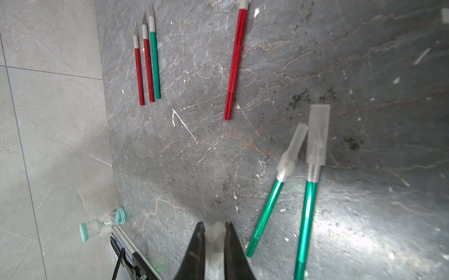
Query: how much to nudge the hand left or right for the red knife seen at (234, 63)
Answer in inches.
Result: 0.7 inches to the right
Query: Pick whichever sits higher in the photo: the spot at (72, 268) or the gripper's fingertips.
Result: the gripper's fingertips
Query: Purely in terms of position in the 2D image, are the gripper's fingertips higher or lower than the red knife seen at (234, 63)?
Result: lower
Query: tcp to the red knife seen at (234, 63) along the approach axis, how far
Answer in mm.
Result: 105 millimeters
